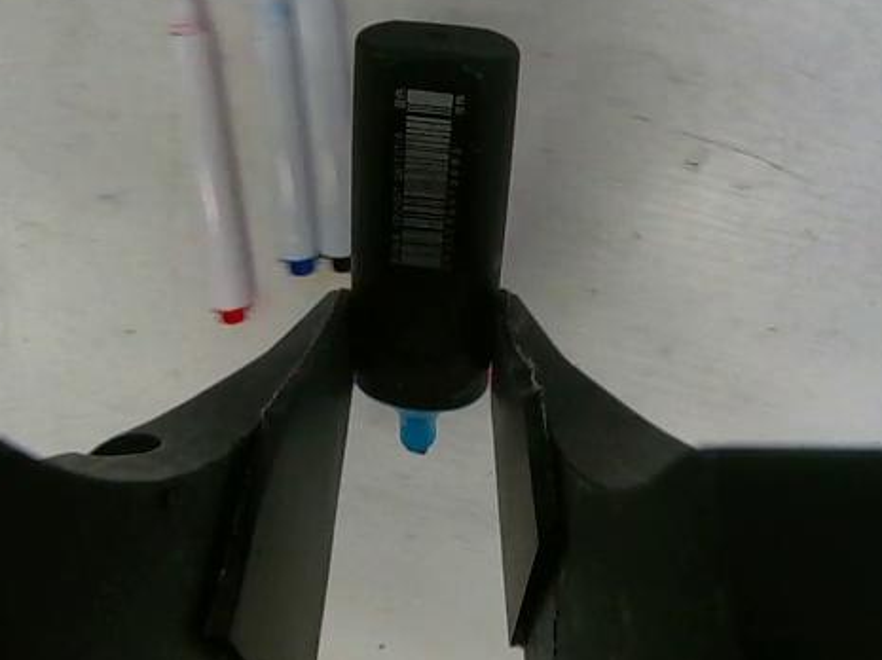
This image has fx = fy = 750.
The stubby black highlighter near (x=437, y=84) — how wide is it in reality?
around 25 mm
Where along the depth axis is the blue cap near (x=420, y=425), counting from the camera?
around 146 mm
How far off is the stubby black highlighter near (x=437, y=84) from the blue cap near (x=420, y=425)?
around 71 mm
